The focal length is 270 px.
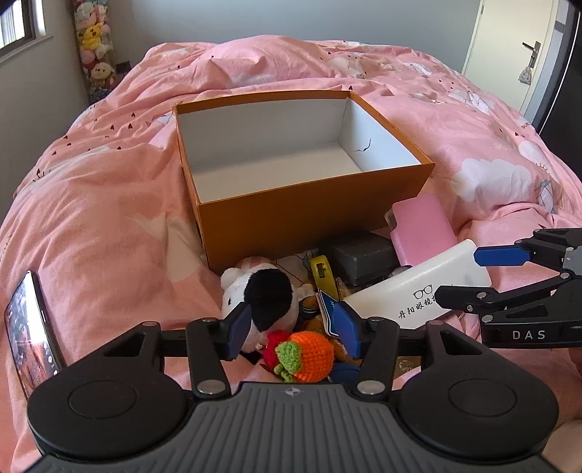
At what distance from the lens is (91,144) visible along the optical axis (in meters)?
0.404

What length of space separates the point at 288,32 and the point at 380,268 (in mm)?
2067

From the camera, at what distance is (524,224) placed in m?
0.266

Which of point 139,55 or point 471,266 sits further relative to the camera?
point 139,55

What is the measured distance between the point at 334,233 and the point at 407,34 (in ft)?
7.698

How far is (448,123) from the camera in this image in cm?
43.3

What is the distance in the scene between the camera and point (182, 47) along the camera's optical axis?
0.902 metres

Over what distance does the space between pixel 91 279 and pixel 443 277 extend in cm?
32.0

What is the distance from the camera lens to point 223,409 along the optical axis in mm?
51

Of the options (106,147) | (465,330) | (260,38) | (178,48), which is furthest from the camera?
(178,48)

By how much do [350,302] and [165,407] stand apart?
0.732 ft

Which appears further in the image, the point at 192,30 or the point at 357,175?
the point at 192,30

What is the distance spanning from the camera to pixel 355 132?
17.24 inches

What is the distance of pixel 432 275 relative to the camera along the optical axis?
0.243 m

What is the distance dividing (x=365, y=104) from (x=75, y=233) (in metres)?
0.436

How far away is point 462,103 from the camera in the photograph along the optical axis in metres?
0.718

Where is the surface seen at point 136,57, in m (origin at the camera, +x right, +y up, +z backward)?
(-1.198, 1.429, -1.470)

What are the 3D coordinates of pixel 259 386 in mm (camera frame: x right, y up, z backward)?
(-8, -36, -60)

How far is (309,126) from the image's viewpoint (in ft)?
1.468

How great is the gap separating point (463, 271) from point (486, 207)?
0.196 meters

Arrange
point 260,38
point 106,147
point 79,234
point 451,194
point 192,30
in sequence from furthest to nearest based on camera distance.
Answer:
point 192,30
point 260,38
point 106,147
point 451,194
point 79,234

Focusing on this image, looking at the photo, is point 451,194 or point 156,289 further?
point 451,194

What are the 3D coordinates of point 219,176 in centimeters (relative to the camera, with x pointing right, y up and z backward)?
(-11.3, 10.3, -40.5)
